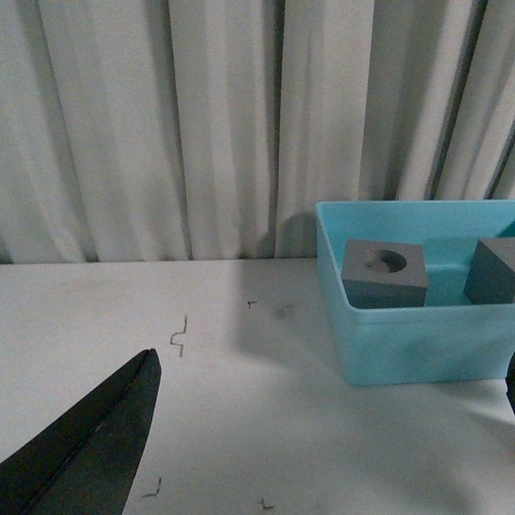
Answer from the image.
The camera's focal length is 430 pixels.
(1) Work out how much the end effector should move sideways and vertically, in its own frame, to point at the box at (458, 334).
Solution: 14.7 centimeters to the right, 17.8 centimeters down
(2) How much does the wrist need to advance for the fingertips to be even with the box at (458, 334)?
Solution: 22.4 centimeters
